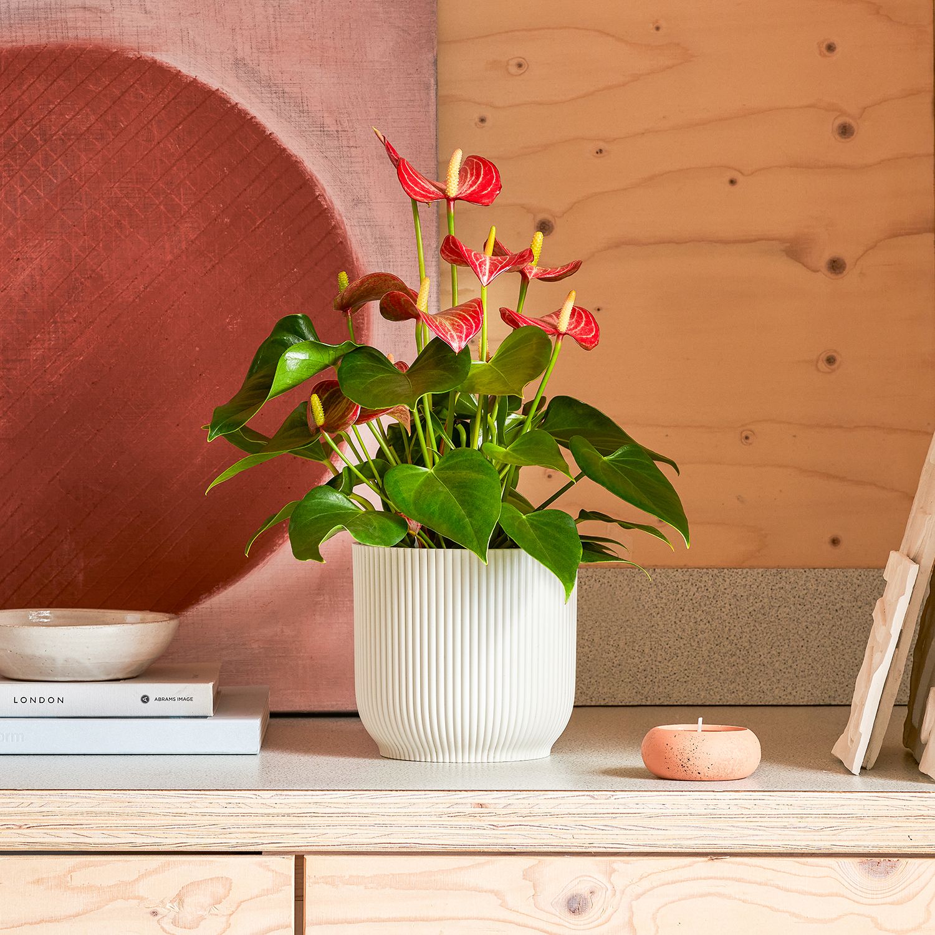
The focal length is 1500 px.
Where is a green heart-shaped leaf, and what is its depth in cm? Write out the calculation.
Pixel: (277, 371)
Edges: (207, 433), (314, 338)
Apparent size = √((314 - 207)² + (433 - 338)²) = 143 px
True size ≈ 11.8 cm
Depth = focal length × true size / apparent size = 1500 × 11.8 / 143 = 123.8 cm
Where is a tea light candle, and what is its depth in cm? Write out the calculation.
Pixel: (700, 752)
Edges: (639, 751), (759, 753)
Apparent size = √((759 - 639)² + (753 - 751)²) = 120 px
True size ≈ 9.6 cm
Depth = focal length × true size / apparent size = 1500 × 9.6 / 120 = 120.0 cm
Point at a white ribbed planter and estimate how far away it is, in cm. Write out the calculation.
Pixel: (462, 654)
Edges: (353, 583), (566, 723)
Apparent size = √((566 - 353)² + (723 - 583)²) = 255 px
True size ≈ 21.2 cm
Depth = focal length × true size / apparent size = 1500 × 21.2 / 255 = 124.7 cm
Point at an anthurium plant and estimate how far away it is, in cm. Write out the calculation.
Pixel: (444, 412)
Edges: (261, 345), (680, 502)
Apparent size = √((680 - 261)² + (502 - 345)²) = 447 px
True size ≈ 36.8 cm
Depth = focal length × true size / apparent size = 1500 × 36.8 / 447 = 123.5 cm
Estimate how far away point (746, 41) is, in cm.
158.5
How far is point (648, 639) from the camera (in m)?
1.552
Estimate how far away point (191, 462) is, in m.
1.528
